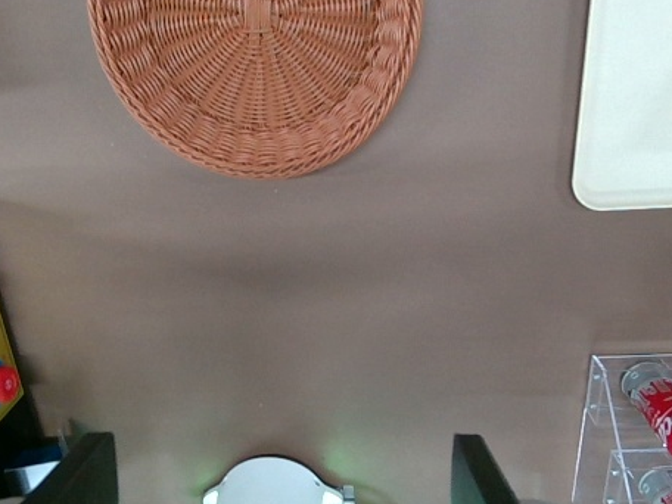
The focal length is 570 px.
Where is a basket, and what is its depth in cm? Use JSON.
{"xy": [257, 22], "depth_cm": 53.7}
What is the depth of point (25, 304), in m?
0.68
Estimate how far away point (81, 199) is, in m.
0.63
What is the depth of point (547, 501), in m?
0.76
